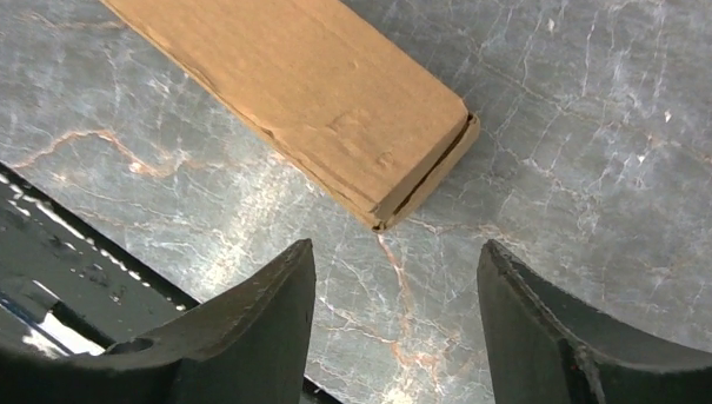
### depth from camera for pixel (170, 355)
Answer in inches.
2.8 inches, roughly.

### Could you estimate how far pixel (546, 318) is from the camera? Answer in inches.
Pixel (546, 318) sits about 3.3 inches away.

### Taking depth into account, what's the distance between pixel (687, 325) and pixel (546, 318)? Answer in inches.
Somewhere around 8.2 inches.

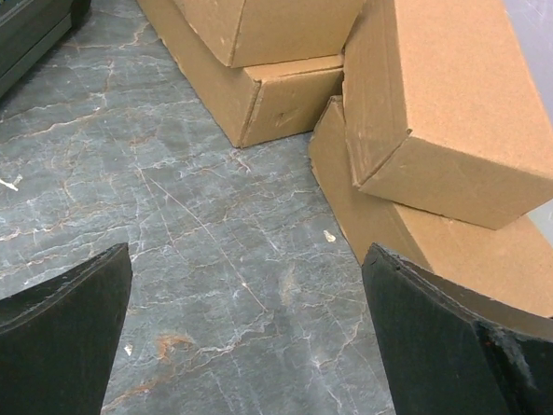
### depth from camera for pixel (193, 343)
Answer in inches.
8.3 inches, roughly.

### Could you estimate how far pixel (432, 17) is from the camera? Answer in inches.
Pixel (432, 17) sits about 10.0 inches away.

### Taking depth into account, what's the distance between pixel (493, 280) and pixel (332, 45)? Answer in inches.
Somewhere around 7.1 inches.

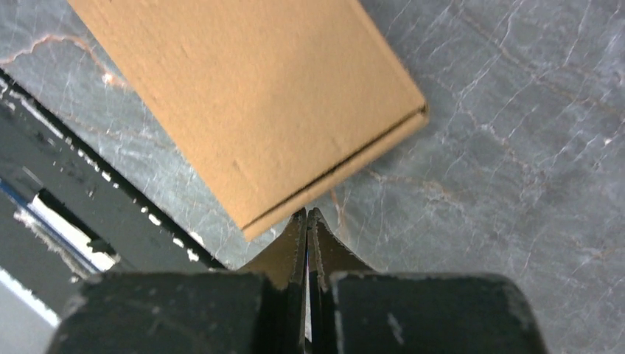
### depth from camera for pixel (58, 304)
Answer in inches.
8.9 inches, roughly.

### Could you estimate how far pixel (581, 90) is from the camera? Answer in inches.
Pixel (581, 90) sits about 5.9 inches away.

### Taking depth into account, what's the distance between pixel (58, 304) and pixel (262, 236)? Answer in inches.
Somewhere around 6.5 inches.

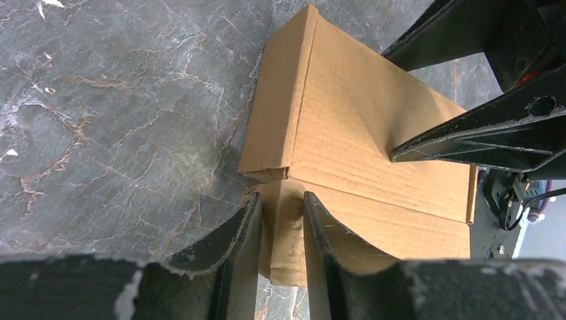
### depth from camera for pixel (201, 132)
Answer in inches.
6.9 inches, roughly.

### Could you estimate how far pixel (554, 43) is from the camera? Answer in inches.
Pixel (554, 43) sits about 5.9 inches away.

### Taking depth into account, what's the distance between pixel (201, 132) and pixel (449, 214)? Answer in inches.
Somewhere around 7.2 inches.

